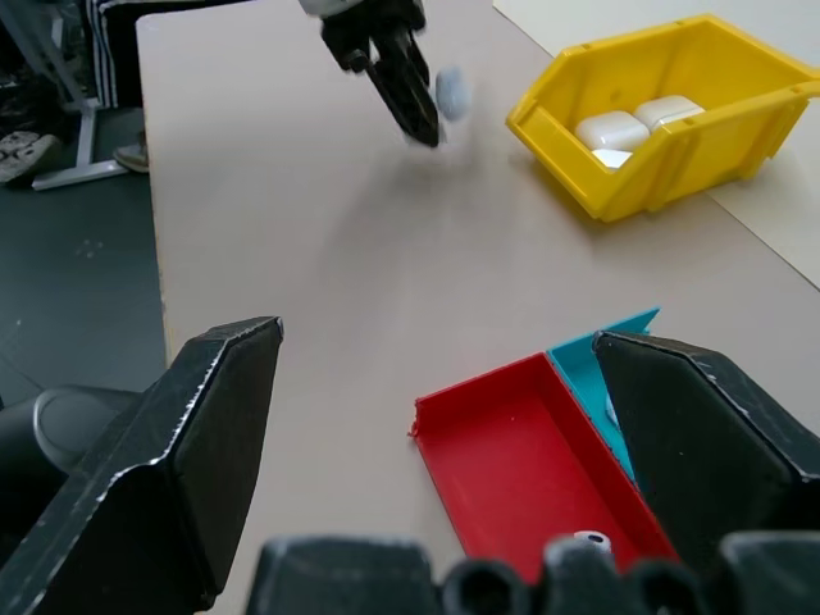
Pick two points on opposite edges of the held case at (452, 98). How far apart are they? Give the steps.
True size ≈ 3.7 cm
Edge pixels: (452, 67), (452, 122)
Size in the image = 122 - 67 = 55 px
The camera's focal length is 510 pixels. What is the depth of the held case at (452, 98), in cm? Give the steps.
Distance = focal length * true size / size in the image = 510 * 3.7 / 55 = 34.3 cm
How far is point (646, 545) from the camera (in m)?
0.207
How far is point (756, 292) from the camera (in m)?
0.293
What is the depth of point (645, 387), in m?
0.085
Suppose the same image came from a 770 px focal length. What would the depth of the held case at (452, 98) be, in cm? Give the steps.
Distance = focal length * true size / size in the image = 770 * 3.7 / 55 = 51.8 cm
